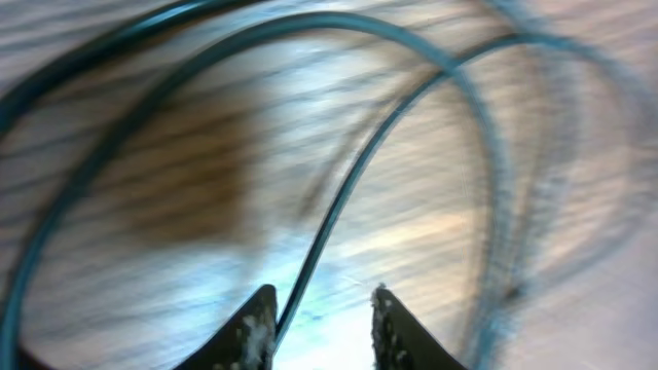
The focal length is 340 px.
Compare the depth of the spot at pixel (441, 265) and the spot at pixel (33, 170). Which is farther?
spot at pixel (441, 265)
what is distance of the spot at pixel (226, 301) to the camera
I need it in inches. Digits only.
4.4
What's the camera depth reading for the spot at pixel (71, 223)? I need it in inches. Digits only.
3.5
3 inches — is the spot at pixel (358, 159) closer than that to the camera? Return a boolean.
false
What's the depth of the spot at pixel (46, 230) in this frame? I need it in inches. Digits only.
3.5
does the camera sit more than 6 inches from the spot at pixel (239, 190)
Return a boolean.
false
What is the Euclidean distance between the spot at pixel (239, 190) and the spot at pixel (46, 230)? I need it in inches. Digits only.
2.0
